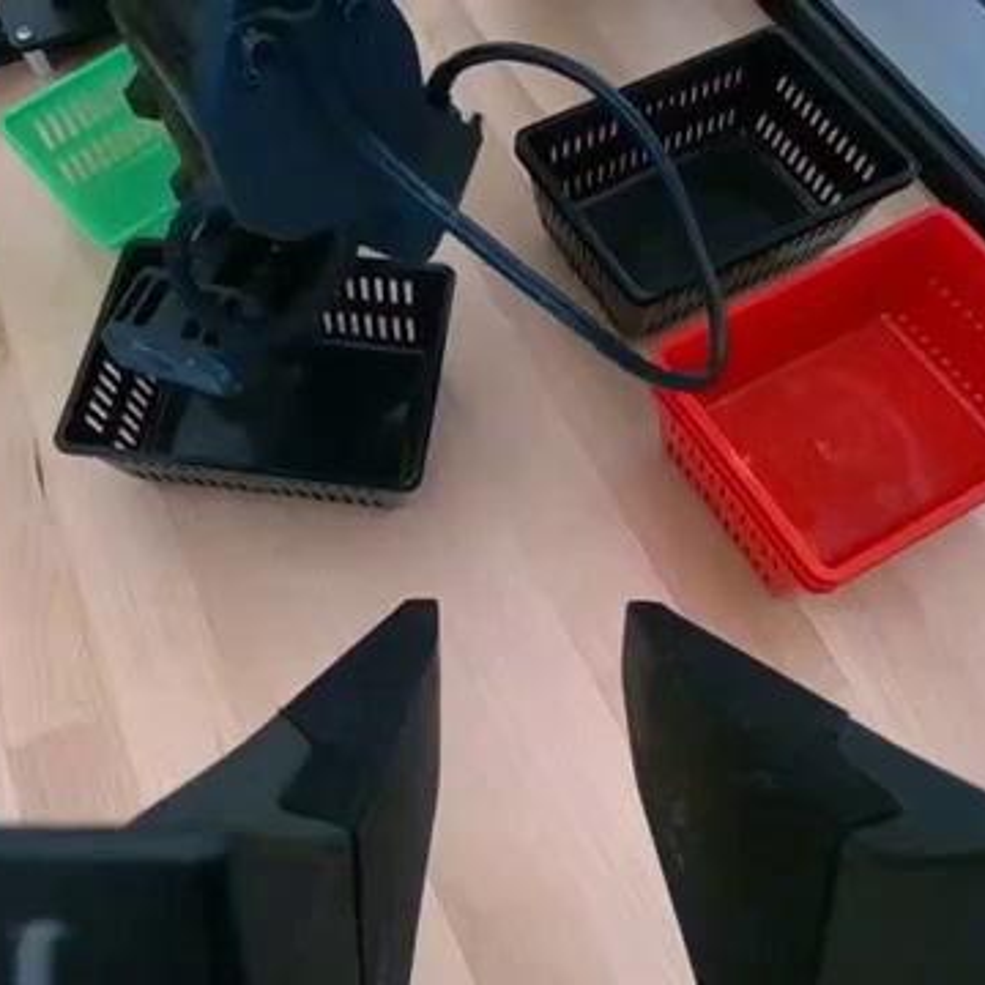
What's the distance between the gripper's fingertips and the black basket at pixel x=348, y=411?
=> 32.8 cm away.
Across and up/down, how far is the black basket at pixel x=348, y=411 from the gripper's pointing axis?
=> It's 5.4 cm to the left and 5.9 cm down.
